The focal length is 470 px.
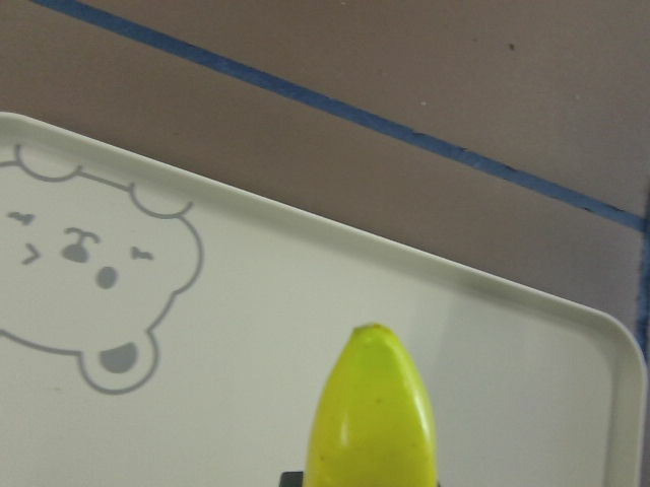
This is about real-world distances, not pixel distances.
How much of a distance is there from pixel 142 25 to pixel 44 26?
4.9cm

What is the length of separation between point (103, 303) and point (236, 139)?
4.20 inches

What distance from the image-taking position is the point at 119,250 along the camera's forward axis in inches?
8.99

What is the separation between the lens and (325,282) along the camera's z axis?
0.247 metres

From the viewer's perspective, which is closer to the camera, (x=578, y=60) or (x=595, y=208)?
(x=595, y=208)

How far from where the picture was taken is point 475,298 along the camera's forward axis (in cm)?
26.3

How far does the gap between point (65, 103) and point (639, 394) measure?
0.347 m

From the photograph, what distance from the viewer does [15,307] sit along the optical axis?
21.4cm

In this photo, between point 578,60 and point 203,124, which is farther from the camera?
point 578,60

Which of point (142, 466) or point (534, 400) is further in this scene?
point (534, 400)

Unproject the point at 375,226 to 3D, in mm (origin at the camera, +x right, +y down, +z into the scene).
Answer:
(28, -11, 262)

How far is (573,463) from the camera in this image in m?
0.256

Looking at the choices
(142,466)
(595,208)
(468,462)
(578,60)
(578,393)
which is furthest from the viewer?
(578,60)

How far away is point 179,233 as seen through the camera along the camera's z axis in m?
0.236

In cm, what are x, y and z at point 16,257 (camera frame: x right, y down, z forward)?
(-14.3, 0.5, 21.8)

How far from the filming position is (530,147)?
29.4 cm

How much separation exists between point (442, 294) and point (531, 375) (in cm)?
6.7

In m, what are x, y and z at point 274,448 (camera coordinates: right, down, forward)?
(-0.024, 0.097, 0.226)

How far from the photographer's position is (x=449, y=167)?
0.279 metres

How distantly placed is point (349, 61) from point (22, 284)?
208mm

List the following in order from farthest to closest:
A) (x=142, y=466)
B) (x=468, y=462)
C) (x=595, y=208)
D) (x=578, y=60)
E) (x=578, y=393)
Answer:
(x=578, y=60) → (x=595, y=208) → (x=578, y=393) → (x=468, y=462) → (x=142, y=466)

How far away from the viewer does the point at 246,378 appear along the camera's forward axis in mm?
229

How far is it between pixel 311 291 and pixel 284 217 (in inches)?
1.61
